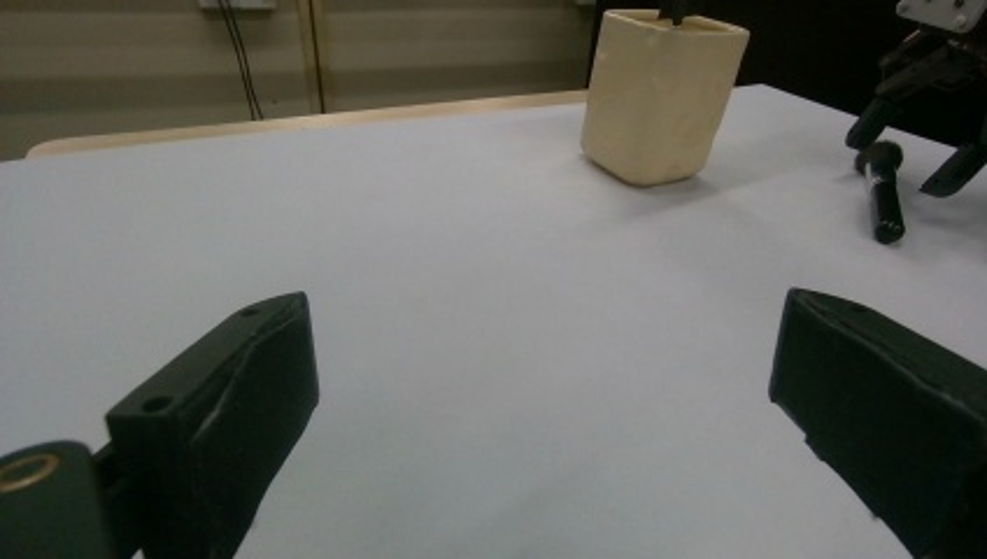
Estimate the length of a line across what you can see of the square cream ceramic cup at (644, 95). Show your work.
Real size ≈ 9.7 cm
Endpoints: (592, 82), (723, 115)
Size in pixels = √((723 − 592)² + (115 − 82)²) = 135 px
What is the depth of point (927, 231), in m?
0.36
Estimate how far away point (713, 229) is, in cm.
33.9
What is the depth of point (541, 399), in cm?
20.7
